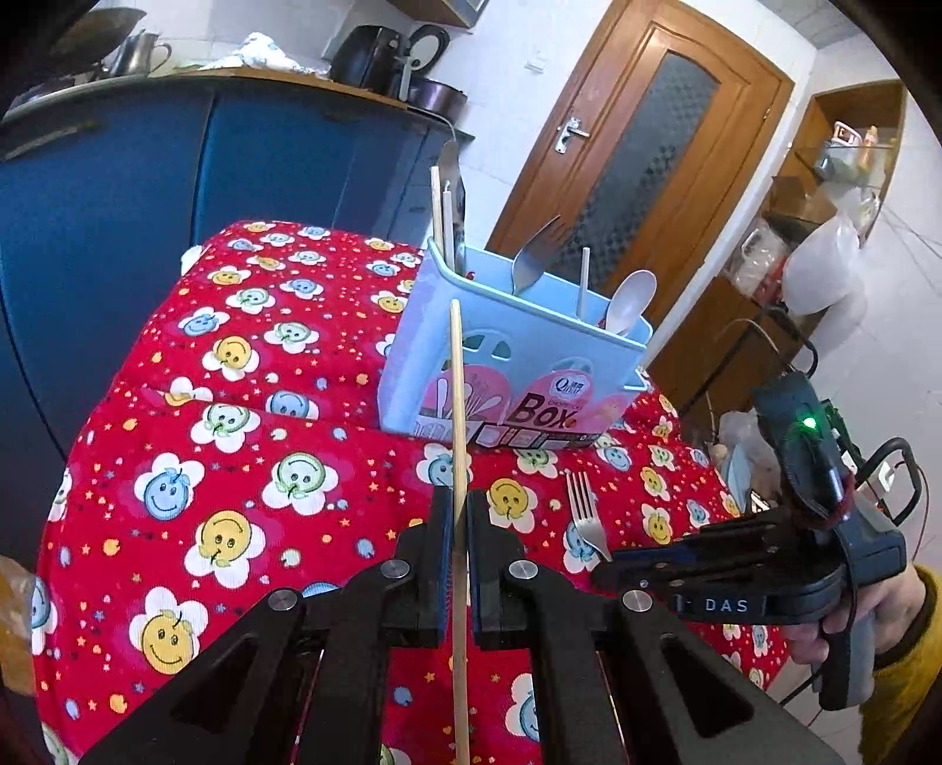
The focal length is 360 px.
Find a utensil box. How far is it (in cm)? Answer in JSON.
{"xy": [547, 381], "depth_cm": 21.7}
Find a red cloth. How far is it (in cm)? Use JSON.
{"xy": [188, 505], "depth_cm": 13.5}
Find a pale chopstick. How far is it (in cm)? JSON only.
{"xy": [459, 431], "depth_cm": 13.6}
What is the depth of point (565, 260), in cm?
146.8
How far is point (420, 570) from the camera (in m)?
0.08
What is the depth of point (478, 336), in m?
0.19
